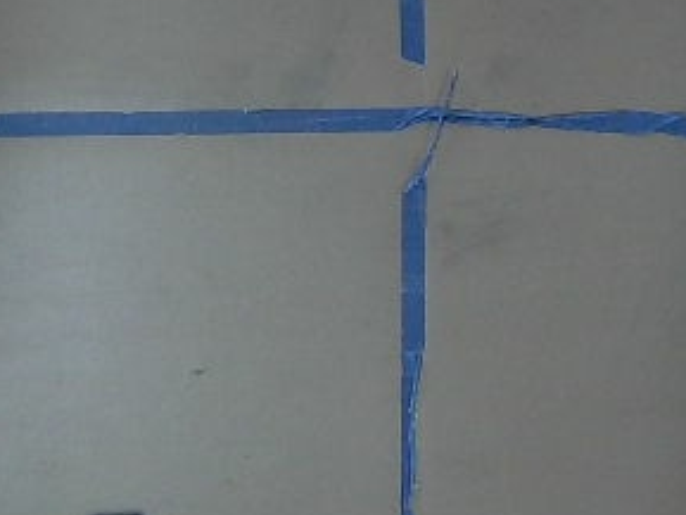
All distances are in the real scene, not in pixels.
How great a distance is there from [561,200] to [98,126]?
195 mm

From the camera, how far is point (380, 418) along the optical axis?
19.25 inches

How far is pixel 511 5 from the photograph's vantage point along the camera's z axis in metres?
0.44

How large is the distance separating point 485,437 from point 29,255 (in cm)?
21.0

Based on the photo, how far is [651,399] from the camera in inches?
19.08

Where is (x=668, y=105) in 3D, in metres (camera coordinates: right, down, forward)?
(0.135, -0.063, 0.450)

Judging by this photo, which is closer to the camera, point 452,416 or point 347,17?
point 347,17

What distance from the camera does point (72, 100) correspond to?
1.487ft

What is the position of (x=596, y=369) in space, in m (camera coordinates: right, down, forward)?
(0.110, 0.048, 0.481)

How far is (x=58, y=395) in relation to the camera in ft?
1.60

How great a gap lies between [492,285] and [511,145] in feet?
0.20

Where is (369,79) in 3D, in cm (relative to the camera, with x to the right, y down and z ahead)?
(1.1, -7.3, 44.9)

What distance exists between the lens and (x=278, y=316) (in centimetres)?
47.7

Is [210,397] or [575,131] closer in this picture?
[575,131]

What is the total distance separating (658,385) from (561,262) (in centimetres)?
7.1

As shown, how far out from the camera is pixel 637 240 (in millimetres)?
466

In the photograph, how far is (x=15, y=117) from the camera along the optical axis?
17.93 inches

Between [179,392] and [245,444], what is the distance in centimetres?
3.7

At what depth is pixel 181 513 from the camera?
50.2 cm

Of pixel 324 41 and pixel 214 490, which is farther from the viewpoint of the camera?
pixel 214 490

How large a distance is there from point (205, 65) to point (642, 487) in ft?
0.87
